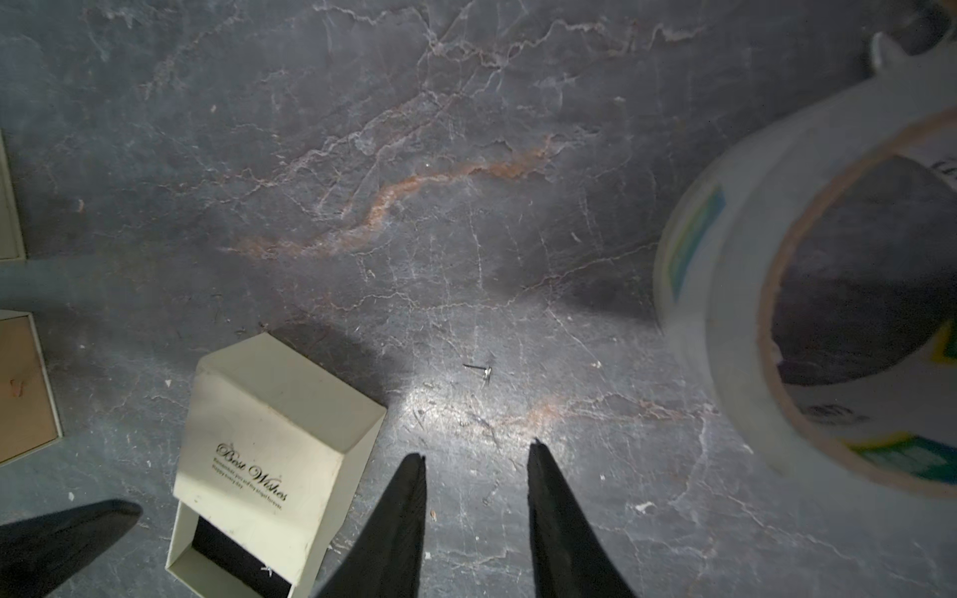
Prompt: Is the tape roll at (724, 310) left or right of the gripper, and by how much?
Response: Right 61 millimetres

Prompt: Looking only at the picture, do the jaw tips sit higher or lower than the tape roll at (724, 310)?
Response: Lower

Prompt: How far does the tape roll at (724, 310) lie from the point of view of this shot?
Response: ~82 millimetres

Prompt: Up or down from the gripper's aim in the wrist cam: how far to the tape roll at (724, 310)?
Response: Up 47 millimetres

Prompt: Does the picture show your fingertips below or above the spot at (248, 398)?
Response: Below

